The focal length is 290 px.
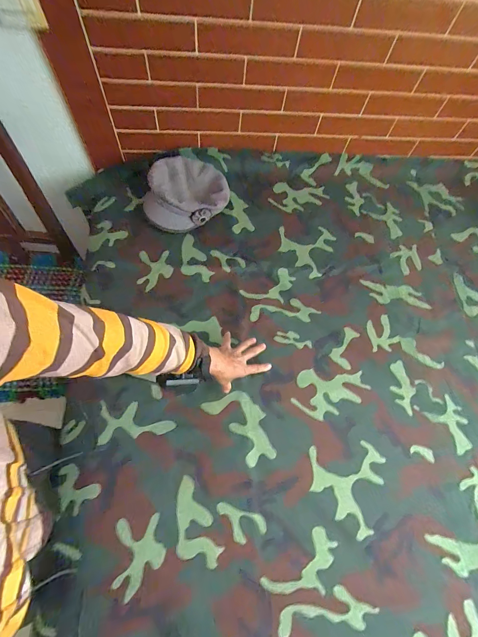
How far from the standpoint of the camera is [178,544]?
53.4cm

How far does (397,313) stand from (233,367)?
0.492 m

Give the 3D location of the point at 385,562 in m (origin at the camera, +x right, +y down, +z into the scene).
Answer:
(0.279, 0.466, 0.557)

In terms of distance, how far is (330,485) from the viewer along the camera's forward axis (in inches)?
23.76

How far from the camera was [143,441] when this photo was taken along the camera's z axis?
59.2 centimetres

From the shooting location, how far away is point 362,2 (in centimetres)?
56.9

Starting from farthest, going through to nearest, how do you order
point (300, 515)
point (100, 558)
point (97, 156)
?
1. point (97, 156)
2. point (300, 515)
3. point (100, 558)

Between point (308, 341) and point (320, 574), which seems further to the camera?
point (308, 341)

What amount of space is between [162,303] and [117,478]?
37.4 cm

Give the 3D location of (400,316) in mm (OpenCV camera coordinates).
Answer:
(426, -6, 770)

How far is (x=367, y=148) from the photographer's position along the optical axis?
89.3 cm

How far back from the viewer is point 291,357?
70.4 centimetres

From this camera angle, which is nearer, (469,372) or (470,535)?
(470,535)

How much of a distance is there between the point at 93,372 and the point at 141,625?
1.535 ft

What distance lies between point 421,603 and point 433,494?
0.187 meters

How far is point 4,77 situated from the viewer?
72.4 centimetres

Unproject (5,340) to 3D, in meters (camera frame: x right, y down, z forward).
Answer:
(-0.183, 0.017, 0.229)

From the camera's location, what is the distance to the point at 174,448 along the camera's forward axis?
59.5 cm

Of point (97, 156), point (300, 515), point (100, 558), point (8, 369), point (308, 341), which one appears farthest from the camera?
point (97, 156)

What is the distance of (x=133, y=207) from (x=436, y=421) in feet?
3.042

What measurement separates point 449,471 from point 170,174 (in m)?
0.986

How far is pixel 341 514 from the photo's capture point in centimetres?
58.2
